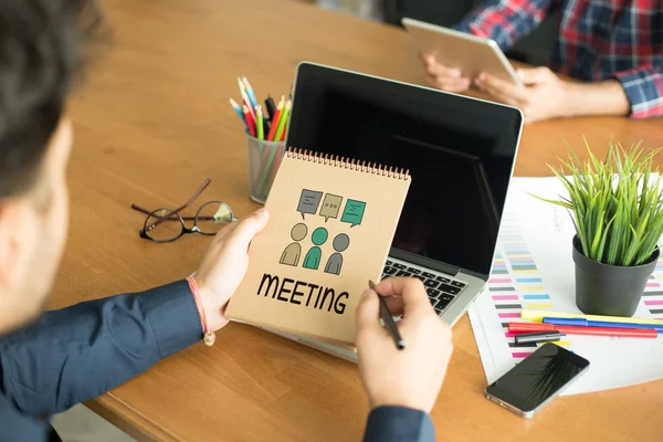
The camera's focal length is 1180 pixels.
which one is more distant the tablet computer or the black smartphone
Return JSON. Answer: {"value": "tablet computer"}
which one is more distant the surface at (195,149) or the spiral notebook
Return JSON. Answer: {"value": "surface at (195,149)"}
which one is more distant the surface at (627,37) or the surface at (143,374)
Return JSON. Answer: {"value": "surface at (627,37)"}
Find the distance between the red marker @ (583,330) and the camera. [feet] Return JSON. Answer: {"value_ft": 4}
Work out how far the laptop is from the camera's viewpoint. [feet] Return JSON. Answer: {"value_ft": 4}
